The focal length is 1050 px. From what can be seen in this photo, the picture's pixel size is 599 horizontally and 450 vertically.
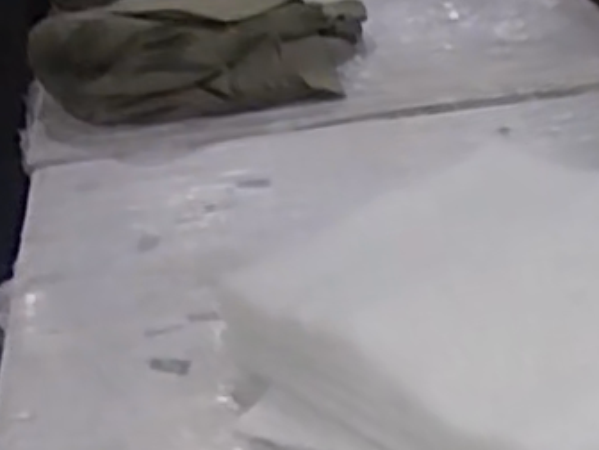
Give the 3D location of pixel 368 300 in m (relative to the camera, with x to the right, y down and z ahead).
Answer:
(0.077, 0.085, 1.166)

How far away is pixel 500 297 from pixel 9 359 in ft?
2.089

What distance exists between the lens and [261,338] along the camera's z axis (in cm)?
119.5

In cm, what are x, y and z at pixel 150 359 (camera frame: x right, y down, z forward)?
(-18.3, 16.7, 131.0)

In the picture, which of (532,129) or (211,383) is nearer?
(211,383)

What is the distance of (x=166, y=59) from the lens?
1.880m

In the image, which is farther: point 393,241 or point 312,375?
point 393,241

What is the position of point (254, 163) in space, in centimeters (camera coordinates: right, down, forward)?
(-7.2, -9.9, 171.8)

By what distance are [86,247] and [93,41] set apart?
1.533 feet

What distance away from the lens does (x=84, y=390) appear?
1259 mm

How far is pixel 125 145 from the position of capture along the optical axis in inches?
73.30

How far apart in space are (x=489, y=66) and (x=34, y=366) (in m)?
1.050

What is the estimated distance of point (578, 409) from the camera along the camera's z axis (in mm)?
948

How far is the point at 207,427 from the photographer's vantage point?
116.6cm

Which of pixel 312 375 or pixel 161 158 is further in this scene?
pixel 161 158

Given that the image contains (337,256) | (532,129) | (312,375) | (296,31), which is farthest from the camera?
(296,31)

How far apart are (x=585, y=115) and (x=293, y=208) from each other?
0.565 meters

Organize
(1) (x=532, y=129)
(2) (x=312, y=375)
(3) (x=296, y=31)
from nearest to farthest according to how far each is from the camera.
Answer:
(2) (x=312, y=375) → (1) (x=532, y=129) → (3) (x=296, y=31)

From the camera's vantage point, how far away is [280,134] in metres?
1.795

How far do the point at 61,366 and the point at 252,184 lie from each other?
0.470 metres

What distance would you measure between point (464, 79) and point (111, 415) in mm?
1024

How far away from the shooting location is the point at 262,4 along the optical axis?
2.029 meters

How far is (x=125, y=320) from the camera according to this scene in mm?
1394
